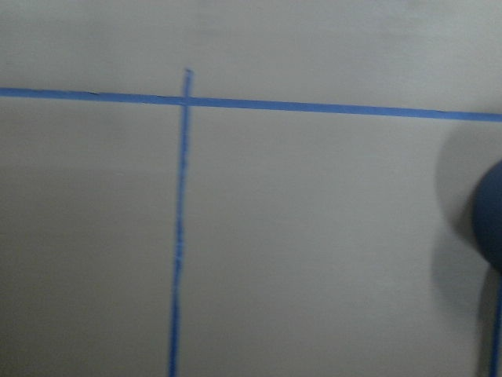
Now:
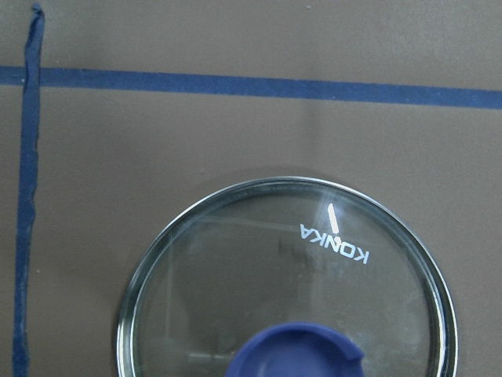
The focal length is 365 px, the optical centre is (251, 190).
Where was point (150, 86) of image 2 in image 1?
[239, 105]
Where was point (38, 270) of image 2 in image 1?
[188, 190]
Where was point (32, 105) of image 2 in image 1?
[185, 114]
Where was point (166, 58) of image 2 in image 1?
[246, 92]
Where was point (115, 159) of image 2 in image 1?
[223, 139]
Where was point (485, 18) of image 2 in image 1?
[389, 74]
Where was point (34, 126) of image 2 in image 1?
[185, 124]
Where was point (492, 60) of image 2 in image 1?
[392, 93]
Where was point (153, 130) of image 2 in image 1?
[240, 126]
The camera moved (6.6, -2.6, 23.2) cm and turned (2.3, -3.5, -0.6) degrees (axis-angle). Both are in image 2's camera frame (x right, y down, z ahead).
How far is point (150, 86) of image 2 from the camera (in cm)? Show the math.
In image 1: (239, 105)
Lens distortion: small
Without the rotation = (239, 105) rotated by (-2.3, 3.5, 0.6) degrees = (262, 120)
Disparity in x = 262 - 150 = 112 px
Pixels from centre = 262 - 251 = 11 px
Depth = (focal length × move right - pixels from centre × move ahead) / disparity = (365 × 6.6 - 11 × 23.2) / 112 = (2409 - 255.2) / 112 = 2153.8 / 112 = 19.2 cm
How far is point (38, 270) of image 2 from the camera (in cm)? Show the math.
In image 1: (188, 190)
Lens distortion: small
Without the rotation = (188, 190) rotated by (-2.3, 3.5, 0.6) degrees = (211, 204)
Disparity in x = 211 - 38 = 173 px
Pixels from centre = 211 - 251 = -40 px
Depth = (focal length × move right - pixels from centre × move ahead) / disparity = (365 × 6.6 - (-40) × 23.2) / 173 = (2409 - (-928)) / 173 = 3337 / 173 = 19.3 cm
